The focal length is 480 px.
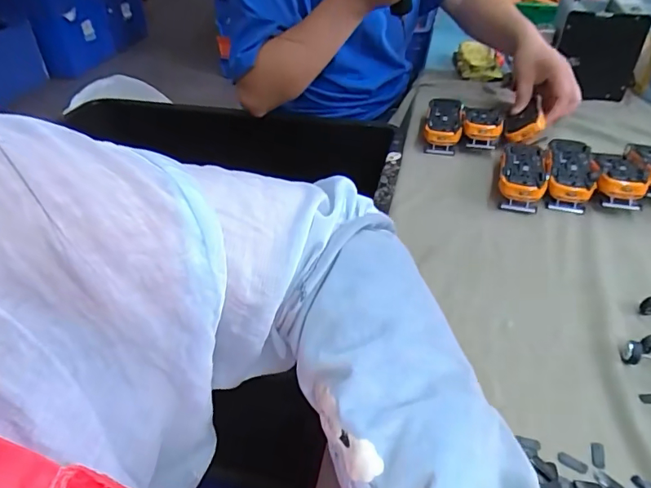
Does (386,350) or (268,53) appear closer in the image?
(386,350)

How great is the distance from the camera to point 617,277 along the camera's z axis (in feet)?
1.59

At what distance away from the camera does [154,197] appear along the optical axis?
9.11 inches

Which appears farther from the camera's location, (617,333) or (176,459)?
(617,333)

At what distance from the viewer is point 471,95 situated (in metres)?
0.81

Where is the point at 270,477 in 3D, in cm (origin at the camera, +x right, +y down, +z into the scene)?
(-7.4, 31.4, 64.2)

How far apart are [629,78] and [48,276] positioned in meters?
0.88

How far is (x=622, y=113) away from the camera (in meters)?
0.77

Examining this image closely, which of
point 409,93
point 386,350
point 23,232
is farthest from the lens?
point 409,93

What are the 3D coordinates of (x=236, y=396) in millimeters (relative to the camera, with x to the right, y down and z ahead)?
(-116, 197, 619)

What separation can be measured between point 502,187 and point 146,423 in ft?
1.50

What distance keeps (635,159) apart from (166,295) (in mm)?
617

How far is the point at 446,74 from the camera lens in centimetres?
92.1

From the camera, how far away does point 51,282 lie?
8.32 inches

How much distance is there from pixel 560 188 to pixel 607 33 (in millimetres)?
338

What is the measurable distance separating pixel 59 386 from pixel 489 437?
22.1 cm

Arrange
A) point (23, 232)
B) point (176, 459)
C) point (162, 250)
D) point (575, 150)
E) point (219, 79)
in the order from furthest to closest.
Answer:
point (219, 79) > point (575, 150) > point (176, 459) > point (162, 250) > point (23, 232)

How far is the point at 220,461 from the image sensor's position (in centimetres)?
65.2

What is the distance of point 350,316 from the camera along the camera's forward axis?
0.878ft

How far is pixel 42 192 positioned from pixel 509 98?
0.80m

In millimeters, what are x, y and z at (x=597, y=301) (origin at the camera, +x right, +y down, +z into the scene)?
(264, 56, 464)

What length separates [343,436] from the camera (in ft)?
0.84

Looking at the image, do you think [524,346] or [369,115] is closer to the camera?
[524,346]
